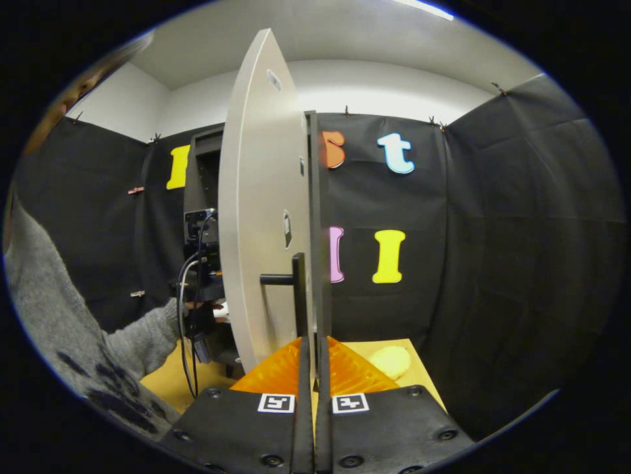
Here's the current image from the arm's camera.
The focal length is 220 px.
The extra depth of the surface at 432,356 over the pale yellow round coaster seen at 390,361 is 13.4 inches.
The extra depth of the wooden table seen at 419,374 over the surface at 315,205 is 3.4 inches.
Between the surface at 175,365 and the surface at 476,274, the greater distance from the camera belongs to the surface at 476,274.
